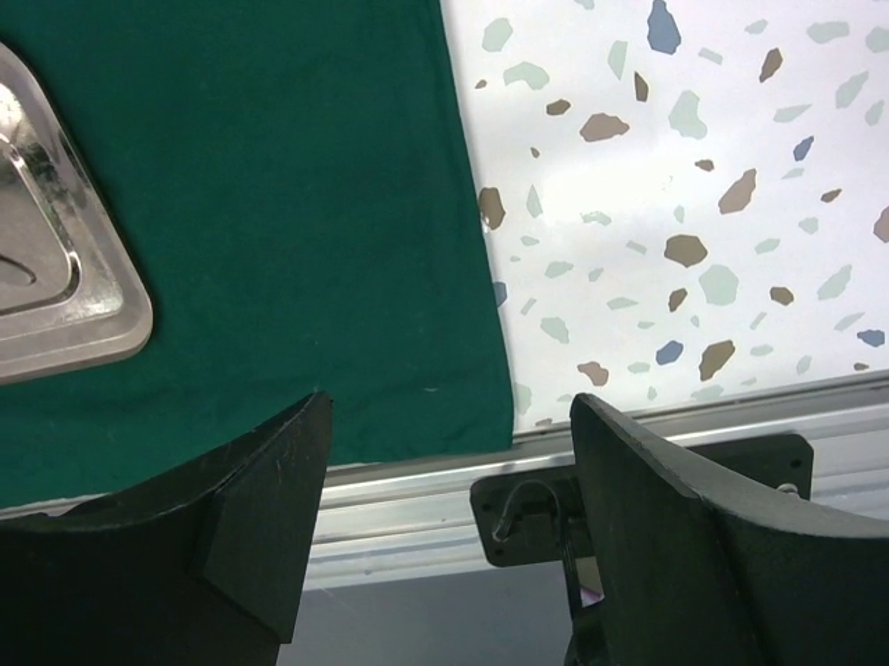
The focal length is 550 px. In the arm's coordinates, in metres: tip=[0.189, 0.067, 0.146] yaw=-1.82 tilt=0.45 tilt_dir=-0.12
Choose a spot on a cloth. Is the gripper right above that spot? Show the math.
Cloth: at (272, 146)
Going straight down, the gripper lands at: (470, 264)
Offset right in the image ≈ -0.091 m
Offset up in the image ≈ 0.055 m
Image right, in the arm's axes = (cos(yaw), sin(yaw)) = (cos(-1.82), sin(-1.82)) = (-0.247, -0.969)
Image up, in the arm's axes = (-sin(yaw), cos(yaw)) = (0.969, -0.247)
Move = offset right * image right + offset up * image up = -0.091 * (-0.247, -0.969) + 0.055 * (0.969, -0.247) = (0.076, 0.075) m
Goal = tip + move = (0.189, 0.067) + (0.076, 0.075) = (0.265, 0.142) m
Distance to move = sqrt(0.076^2 + 0.075^2) = 0.107 m
Lined up (within 0.02 m)? 0.107 >= 0.02, so no
